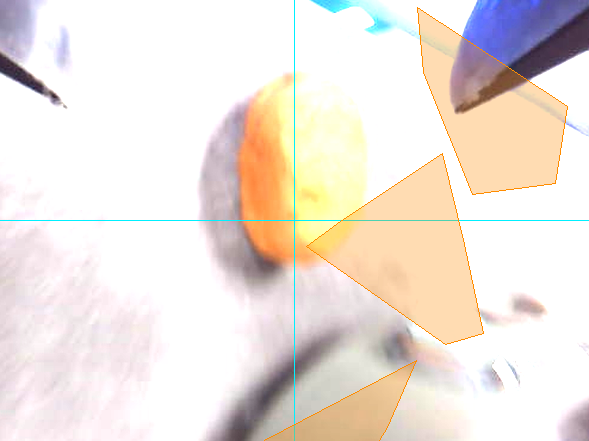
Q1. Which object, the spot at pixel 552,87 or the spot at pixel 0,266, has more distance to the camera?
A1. the spot at pixel 552,87

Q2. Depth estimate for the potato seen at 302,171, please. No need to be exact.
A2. approx. 9 inches

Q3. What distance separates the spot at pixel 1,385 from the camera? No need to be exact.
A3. approx. 9 inches

